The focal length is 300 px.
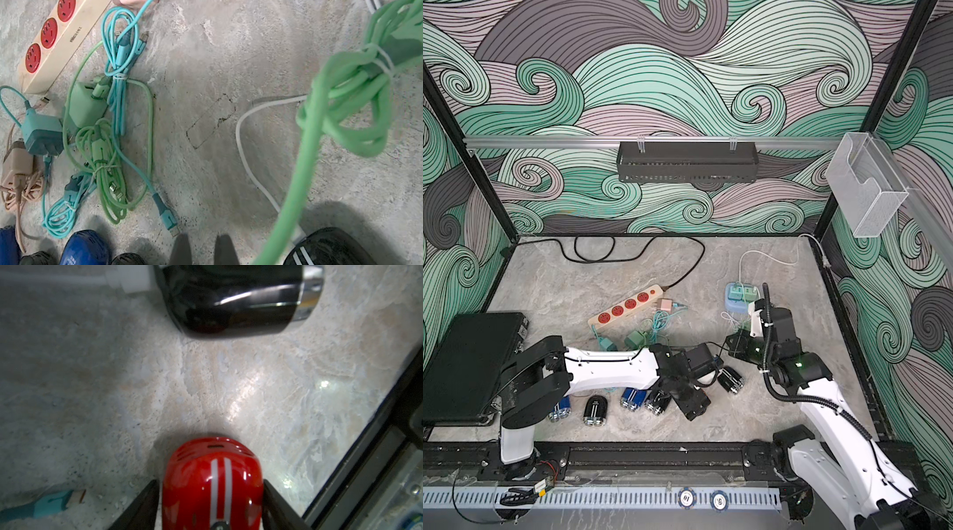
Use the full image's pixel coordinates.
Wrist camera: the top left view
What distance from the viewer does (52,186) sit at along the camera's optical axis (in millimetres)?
400

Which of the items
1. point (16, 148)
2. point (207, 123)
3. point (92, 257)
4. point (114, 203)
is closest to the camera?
point (207, 123)

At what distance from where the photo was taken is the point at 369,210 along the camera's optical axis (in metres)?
0.204

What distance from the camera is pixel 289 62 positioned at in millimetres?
228

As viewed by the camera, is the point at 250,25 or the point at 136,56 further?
the point at 136,56

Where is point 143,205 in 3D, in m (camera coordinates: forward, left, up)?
(0.307, 0.067, -0.064)

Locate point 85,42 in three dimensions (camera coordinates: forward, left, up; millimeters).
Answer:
(366, 161, 107)

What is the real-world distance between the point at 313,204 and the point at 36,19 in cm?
45.5

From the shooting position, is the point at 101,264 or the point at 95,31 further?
the point at 95,31

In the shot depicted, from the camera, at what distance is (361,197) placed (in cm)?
20.6

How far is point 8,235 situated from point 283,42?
1.456 ft

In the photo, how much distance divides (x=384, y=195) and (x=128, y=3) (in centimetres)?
26.7

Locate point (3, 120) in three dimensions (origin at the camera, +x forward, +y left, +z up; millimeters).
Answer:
(484, 342, 19)

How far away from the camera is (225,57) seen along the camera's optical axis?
0.842 ft

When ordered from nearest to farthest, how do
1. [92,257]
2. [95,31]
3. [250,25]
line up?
[250,25]
[92,257]
[95,31]

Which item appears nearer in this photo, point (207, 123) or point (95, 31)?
point (207, 123)

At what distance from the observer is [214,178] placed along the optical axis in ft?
0.862

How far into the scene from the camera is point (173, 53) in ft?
0.942

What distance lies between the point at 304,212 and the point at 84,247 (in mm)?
223

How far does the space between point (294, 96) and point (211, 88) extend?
7.3 cm

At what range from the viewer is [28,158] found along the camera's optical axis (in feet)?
1.341

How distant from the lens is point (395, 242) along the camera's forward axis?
198mm

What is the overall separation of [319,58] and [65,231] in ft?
1.106
